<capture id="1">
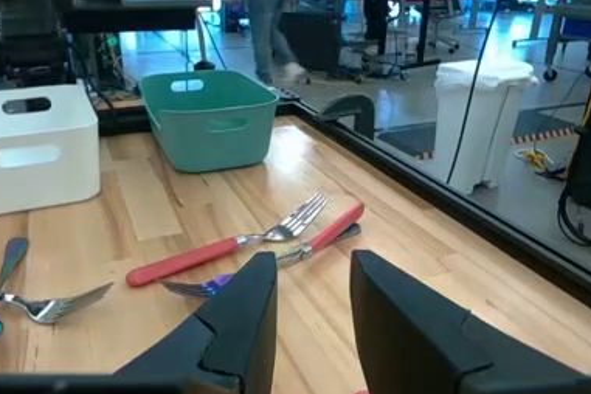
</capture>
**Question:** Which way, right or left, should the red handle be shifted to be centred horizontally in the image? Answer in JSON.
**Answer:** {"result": "right"}

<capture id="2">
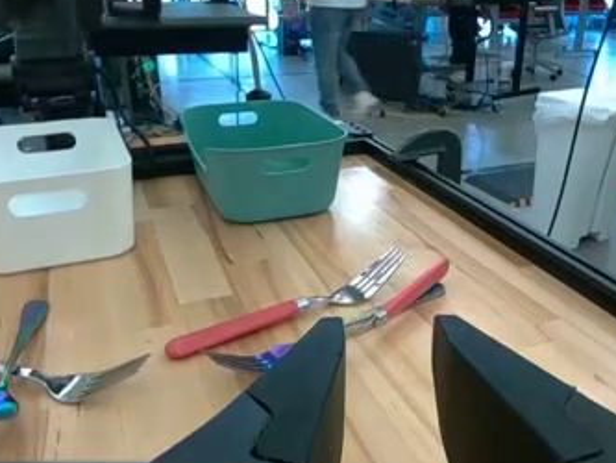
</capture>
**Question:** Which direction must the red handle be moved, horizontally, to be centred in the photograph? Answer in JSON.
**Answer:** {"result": "right"}

